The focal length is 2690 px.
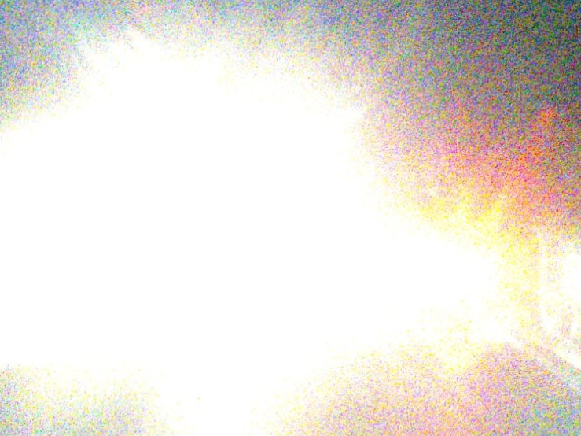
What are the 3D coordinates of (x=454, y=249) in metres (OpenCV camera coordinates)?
(1.55, 0.30, 25.27)

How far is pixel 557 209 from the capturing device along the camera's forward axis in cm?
2508

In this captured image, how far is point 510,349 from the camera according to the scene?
25.2m

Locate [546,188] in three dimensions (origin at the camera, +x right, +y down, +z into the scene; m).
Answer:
(2.38, -0.27, 25.09)

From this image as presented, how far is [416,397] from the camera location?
25279 millimetres

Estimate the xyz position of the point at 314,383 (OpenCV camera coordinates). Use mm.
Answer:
(221, 1535, 25147)

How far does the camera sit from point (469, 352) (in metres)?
25.2

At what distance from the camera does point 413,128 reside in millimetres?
25263

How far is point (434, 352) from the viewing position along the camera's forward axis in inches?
989

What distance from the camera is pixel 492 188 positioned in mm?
25187

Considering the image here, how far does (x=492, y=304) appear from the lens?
82.9ft

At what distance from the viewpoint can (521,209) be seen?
2512 centimetres
